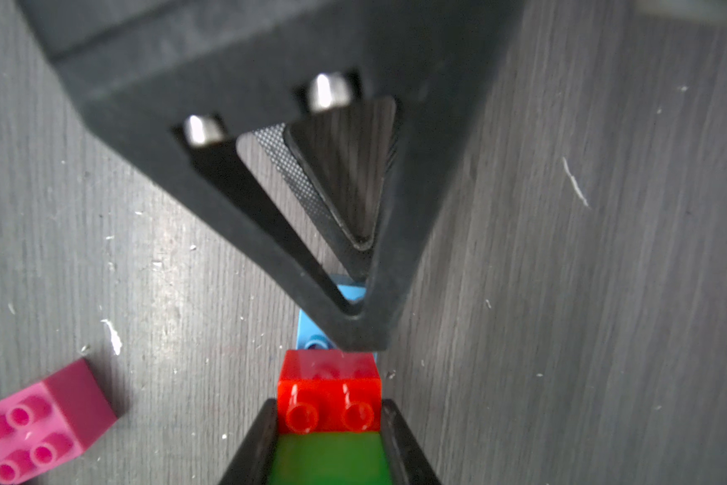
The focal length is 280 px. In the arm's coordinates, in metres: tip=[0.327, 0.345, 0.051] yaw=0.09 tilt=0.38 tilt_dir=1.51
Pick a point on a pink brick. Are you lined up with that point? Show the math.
Pink brick: at (41, 426)
Where the gripper would land: (342, 412)
Offset right in the picture ≈ -0.116 m
Offset up in the picture ≈ -0.015 m
Picture right, in the arm's axes = (cos(yaw), sin(yaw)) = (cos(0.09), sin(0.09)) = (0.996, 0.090)
Picture up, in the arm's axes = (-sin(yaw), cos(yaw)) = (-0.090, 0.996)
Move = offset right × picture right + offset up × picture up = -0.116 × (0.996, 0.090) + (-0.015) × (-0.090, 0.996) = (-0.114, -0.025) m
New position = tip + move = (0.327, 0.345) + (-0.114, -0.025) = (0.213, 0.320) m
Distance to move = √((-0.114)² + (-0.025)²) = 0.117 m
Lined up (within 0.02 m)? 0.117 ≥ 0.02, so no
